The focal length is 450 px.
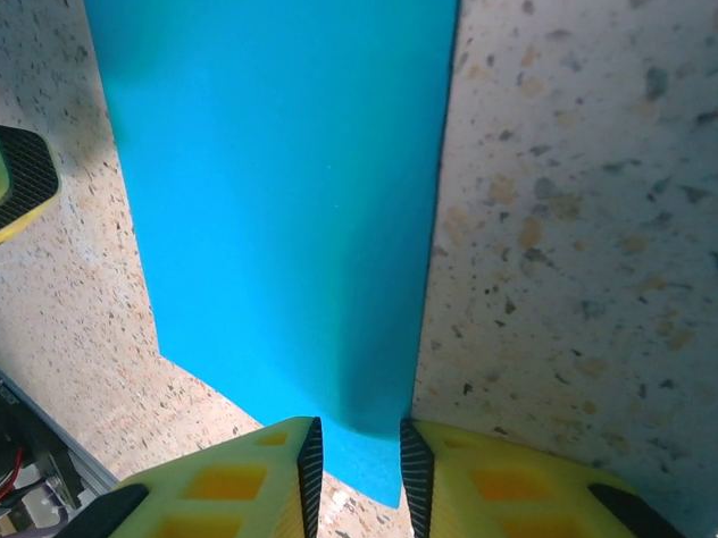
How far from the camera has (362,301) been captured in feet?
0.28

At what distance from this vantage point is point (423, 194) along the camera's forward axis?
6.9 centimetres

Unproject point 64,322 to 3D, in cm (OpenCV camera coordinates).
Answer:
(-14.1, 2.6, 21.1)

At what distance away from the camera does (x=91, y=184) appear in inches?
5.43

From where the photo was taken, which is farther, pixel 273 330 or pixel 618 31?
pixel 273 330

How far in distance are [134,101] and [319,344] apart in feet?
0.24

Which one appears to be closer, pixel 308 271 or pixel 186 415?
pixel 308 271

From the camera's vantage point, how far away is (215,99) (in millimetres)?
89

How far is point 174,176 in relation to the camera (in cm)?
10.8

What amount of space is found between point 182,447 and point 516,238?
6.52 inches

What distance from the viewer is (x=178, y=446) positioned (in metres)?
0.18

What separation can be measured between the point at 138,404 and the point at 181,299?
0.09m

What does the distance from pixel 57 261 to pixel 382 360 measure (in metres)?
0.16

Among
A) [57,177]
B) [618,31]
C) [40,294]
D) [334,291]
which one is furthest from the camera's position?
[40,294]

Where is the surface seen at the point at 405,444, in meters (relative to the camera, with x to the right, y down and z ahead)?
(0.009, 0.035, 0.087)

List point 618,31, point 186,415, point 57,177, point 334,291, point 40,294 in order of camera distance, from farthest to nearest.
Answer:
1. point 40,294
2. point 186,415
3. point 57,177
4. point 334,291
5. point 618,31

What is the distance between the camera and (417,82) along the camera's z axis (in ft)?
0.21

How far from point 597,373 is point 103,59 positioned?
125mm

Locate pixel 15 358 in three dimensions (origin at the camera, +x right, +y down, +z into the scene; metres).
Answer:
(-0.249, 0.065, 0.318)

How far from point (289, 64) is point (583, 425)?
75 millimetres

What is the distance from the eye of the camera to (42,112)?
5.51 inches

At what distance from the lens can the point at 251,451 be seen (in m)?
0.07

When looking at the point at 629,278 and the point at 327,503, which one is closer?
the point at 629,278
